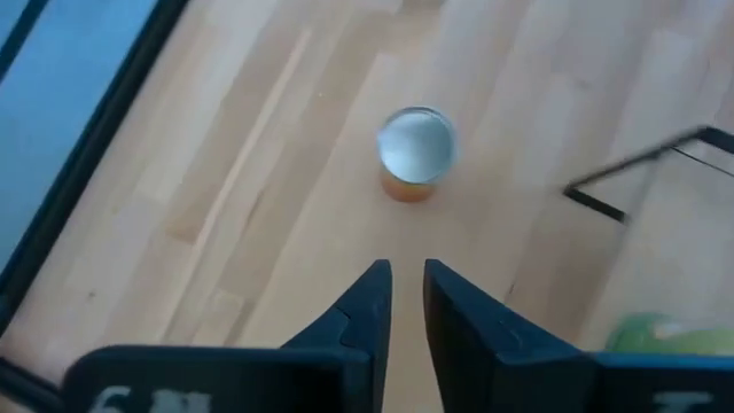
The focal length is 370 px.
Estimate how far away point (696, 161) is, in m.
0.251
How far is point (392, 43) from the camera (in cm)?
43.6
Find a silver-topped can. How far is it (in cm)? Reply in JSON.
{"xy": [416, 137], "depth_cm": 31.8}
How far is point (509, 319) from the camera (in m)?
0.069
